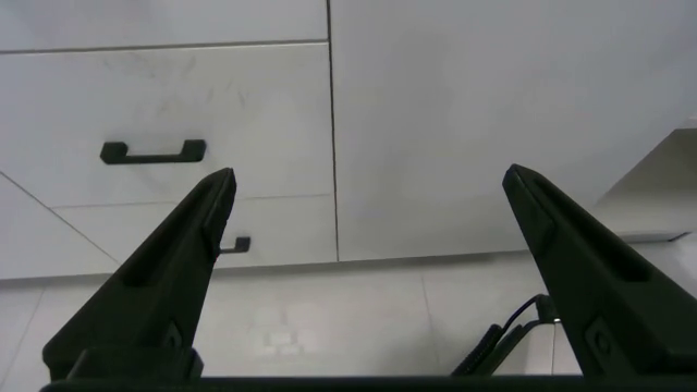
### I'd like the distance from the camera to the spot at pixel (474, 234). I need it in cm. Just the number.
59.1

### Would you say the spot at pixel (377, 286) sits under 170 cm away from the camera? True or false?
true

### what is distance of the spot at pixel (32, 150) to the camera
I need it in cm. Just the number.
37.7

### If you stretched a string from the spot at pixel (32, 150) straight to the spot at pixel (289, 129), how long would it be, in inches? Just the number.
10.8

